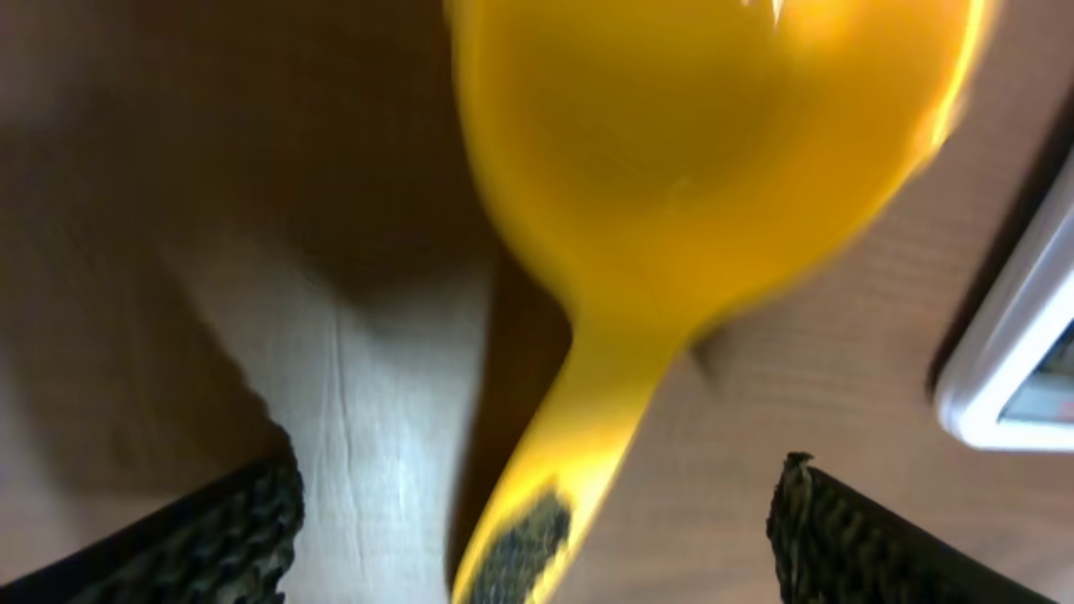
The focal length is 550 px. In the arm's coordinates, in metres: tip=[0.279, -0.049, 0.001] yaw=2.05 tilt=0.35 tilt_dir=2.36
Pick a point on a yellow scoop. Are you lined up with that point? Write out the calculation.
Yellow scoop: at (698, 131)
Going straight down, the gripper lands at: (529, 480)
Offset right in the image ≈ 0.031 m
Offset up in the image ≈ 0.060 m
Image right, in the arm's axes = (cos(yaw), sin(yaw)) = (cos(2.05), sin(2.05)) = (-0.461, 0.887)
Image up, in the arm's axes = (-sin(yaw), cos(yaw)) = (-0.887, -0.461)
Move = offset right × image right + offset up × image up = 0.031 × (-0.461, 0.887) + 0.060 × (-0.887, -0.461) = (-0.068, 0.000) m
New position = tip + move = (0.279, -0.049) + (-0.068, 0.000) = (0.211, -0.049) m
Length of the move = √((-0.068)² + 0.000²) = 0.068 m
Lined up (within 0.02 m)? 0.068 ≥ 0.02, so no
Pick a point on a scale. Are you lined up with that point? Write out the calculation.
Scale: at (1004, 386)
Going straight down, the gripper lands at: (529, 480)
Offset right in the image ≈ 0.115 m
Offset up in the image ≈ 0.004 m
Image right, in the arm's axes = (cos(yaw), sin(yaw)) = (cos(2.05), sin(2.05)) = (-0.461, 0.887)
Image up, in the arm's axes = (-sin(yaw), cos(yaw)) = (-0.887, -0.461)
Move = offset right × image right + offset up × image up = 0.115 × (-0.461, 0.887) + 0.004 × (-0.887, -0.461) = (-0.057, 0.100) m
New position = tip + move = (0.279, -0.049) + (-0.057, 0.100) = (0.222, 0.051) m
Length of the move = √((-0.057)² + 0.100²) = 0.115 m
Lined up (within 0.02 m)? 0.115 ≥ 0.02, so no
